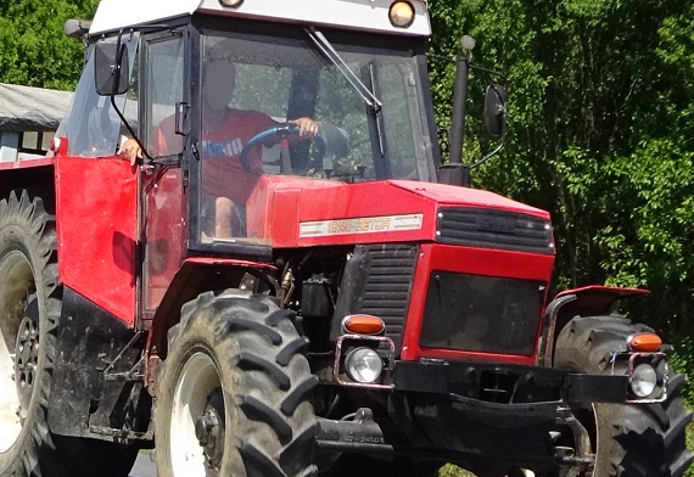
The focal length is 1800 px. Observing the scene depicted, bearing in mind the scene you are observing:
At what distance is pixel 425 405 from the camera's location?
8.81 m

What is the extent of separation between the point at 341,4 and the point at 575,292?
214cm

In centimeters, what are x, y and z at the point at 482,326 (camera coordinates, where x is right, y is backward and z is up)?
(68, -910, -44)

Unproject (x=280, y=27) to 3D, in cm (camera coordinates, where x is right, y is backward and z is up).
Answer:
(-37, -1013, 119)

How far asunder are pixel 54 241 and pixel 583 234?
12.6 m

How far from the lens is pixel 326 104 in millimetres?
10087

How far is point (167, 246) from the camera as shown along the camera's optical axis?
1008cm

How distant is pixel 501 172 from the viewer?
2286cm

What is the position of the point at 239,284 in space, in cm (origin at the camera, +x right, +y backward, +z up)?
(-59, -987, -25)

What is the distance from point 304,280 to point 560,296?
1.37 m

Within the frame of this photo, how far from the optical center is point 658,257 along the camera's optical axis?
20.7 metres

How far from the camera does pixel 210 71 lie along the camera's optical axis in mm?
9928

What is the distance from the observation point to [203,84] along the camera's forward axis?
990cm

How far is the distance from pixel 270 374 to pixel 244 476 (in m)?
0.50

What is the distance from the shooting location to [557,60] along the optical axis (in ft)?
73.4

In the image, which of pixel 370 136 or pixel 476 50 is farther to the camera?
pixel 476 50

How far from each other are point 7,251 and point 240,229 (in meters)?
2.13

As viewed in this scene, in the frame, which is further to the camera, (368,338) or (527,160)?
(527,160)

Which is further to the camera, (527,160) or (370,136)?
(527,160)

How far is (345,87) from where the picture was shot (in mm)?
10162

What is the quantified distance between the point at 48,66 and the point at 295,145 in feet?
105
